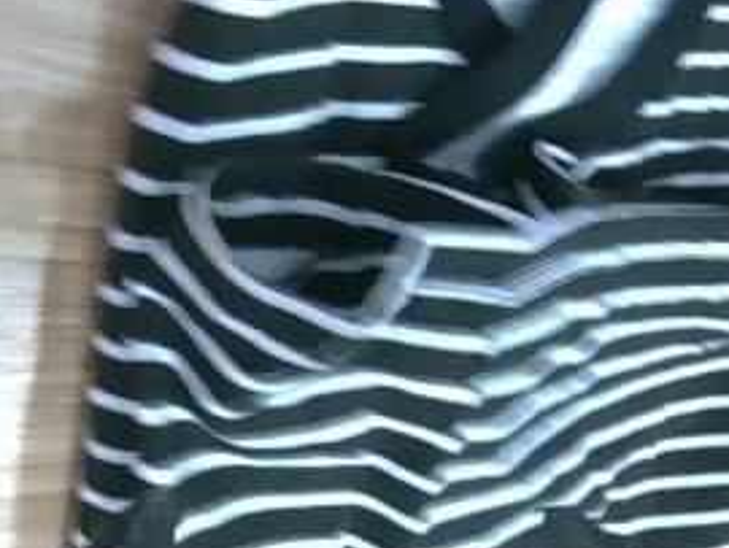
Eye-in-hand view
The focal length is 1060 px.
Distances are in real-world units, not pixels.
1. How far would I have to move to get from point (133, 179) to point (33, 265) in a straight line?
About 0.8 inches apart.
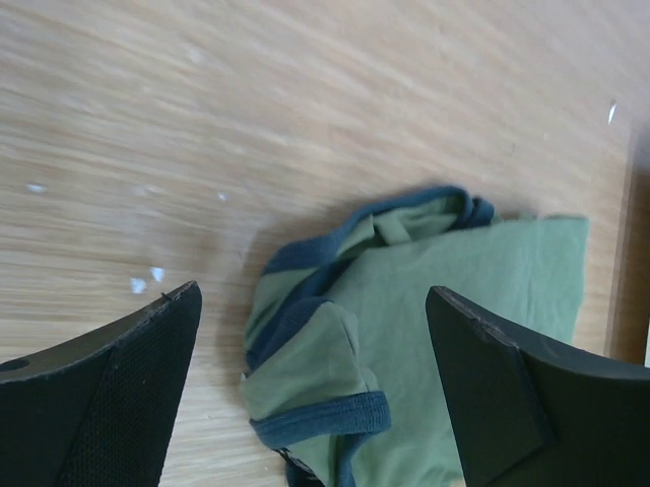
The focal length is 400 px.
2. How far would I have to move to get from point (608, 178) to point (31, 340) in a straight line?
About 22.0 inches apart.
